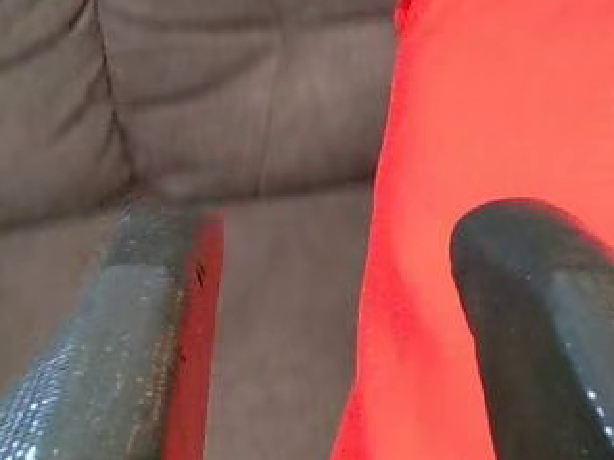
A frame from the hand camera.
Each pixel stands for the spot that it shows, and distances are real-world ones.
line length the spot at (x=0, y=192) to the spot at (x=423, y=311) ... 16.3 inches
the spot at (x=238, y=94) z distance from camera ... 23.6 inches
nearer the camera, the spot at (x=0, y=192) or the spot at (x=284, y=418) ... The spot at (x=284, y=418)
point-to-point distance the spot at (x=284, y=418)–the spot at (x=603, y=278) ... 15.5 inches
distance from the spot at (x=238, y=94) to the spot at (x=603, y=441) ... 21.9 inches
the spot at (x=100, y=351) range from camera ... 2.5 inches
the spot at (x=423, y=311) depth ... 14.1 inches
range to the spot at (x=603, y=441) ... 2.5 inches
